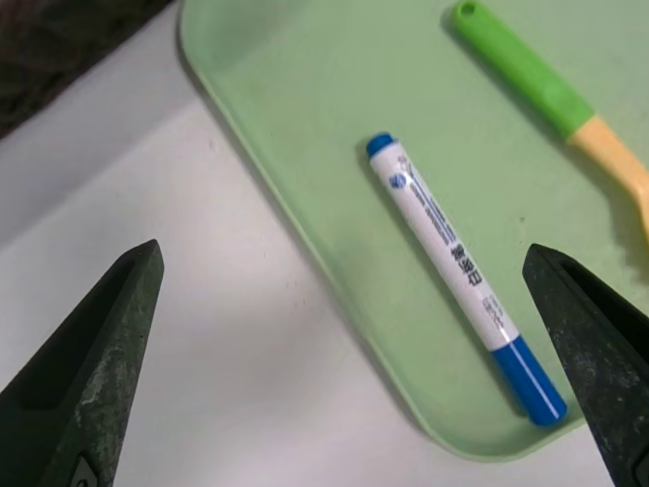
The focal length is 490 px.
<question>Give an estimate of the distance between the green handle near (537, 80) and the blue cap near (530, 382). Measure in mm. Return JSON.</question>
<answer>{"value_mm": 129}</answer>
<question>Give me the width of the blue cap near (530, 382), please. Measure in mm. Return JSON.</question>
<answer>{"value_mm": 16}</answer>
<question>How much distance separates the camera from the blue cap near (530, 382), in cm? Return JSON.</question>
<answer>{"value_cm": 21}</answer>
